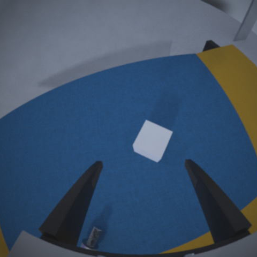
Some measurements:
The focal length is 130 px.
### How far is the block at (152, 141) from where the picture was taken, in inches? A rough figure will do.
7

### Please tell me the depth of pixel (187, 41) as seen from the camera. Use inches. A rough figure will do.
58

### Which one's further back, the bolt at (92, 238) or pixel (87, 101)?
pixel (87, 101)

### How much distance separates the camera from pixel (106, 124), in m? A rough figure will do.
0.25

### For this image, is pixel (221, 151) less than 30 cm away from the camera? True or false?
True.

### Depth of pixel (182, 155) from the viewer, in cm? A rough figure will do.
22

